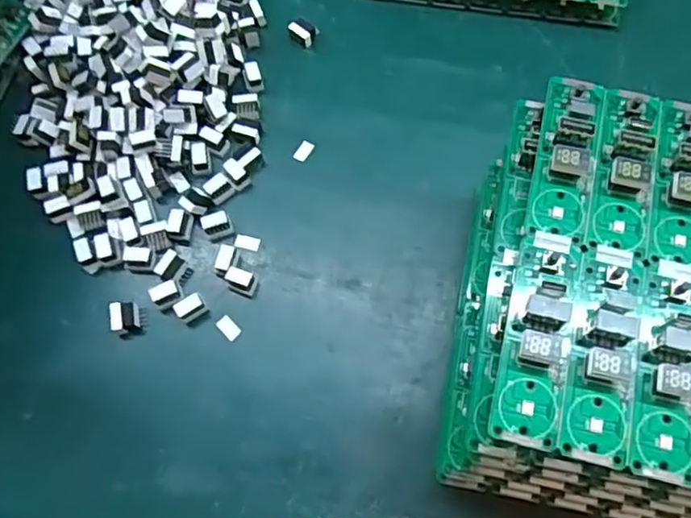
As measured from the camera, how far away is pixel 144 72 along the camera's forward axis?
1.028ft

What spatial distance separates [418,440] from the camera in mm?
271

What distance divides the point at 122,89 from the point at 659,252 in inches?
9.99

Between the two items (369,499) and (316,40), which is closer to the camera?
(369,499)

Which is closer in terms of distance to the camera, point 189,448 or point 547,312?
point 547,312

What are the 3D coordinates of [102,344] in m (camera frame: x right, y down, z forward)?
(-0.109, 0.038, 0.295)

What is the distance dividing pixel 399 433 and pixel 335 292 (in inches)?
2.77

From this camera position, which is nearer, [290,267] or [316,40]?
[290,267]

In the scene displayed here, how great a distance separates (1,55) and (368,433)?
265mm

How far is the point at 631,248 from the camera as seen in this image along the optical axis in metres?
0.21

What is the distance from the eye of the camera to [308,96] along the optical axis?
331 millimetres

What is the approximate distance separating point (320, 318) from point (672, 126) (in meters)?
0.17

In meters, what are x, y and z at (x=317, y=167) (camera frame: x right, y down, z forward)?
(-0.014, -0.046, 0.319)

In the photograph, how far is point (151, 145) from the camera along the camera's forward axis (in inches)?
12.24

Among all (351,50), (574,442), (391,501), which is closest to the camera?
(574,442)

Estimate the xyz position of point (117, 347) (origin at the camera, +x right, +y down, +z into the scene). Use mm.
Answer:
(-103, 40, 295)

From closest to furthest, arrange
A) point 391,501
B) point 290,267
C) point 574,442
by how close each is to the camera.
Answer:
point 574,442, point 391,501, point 290,267

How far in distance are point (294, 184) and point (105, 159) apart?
92 millimetres

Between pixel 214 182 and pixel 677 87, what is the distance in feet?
0.82

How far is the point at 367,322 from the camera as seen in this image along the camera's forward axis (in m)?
0.29

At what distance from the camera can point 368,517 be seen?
266 millimetres

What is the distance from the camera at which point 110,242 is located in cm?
30.2

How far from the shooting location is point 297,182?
0.32 meters
